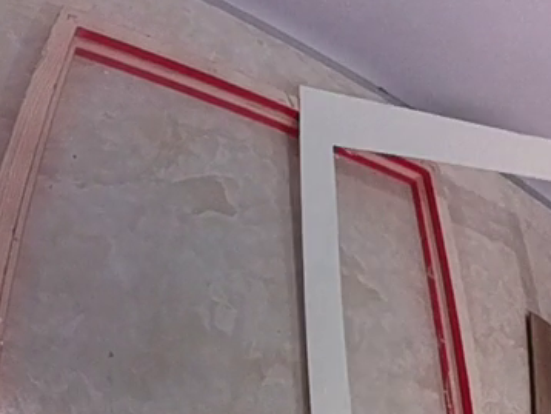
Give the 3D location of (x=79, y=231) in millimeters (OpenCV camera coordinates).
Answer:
(-103, 12, 273)

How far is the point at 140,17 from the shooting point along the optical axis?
0.382 metres

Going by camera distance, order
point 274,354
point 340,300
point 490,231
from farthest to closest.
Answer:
1. point 490,231
2. point 340,300
3. point 274,354

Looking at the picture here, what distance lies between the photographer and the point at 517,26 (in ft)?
1.563

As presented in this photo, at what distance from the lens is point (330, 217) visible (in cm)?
38.4

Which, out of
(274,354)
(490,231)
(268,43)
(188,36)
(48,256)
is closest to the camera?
(48,256)

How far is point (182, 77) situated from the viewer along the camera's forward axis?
36.1cm

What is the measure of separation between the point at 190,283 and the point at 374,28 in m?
0.325

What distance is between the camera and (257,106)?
0.388 m

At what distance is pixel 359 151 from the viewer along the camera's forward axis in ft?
1.422

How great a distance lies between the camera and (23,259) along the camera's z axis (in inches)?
9.81

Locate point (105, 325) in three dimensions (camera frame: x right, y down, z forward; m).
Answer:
(-0.085, 0.057, 0.257)

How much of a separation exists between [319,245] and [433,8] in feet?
0.869

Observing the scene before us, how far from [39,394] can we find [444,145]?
1.260ft

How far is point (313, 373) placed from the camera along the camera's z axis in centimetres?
31.0

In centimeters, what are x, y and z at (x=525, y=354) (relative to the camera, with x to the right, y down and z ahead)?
(22.7, 13.1, 44.5)

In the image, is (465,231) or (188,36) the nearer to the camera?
(188,36)

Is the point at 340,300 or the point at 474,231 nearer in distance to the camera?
the point at 340,300

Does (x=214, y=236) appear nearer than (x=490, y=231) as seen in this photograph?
Yes

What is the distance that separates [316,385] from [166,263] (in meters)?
0.112

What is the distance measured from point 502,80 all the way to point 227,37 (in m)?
0.296

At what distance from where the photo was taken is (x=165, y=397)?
0.254m

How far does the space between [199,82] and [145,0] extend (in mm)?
93
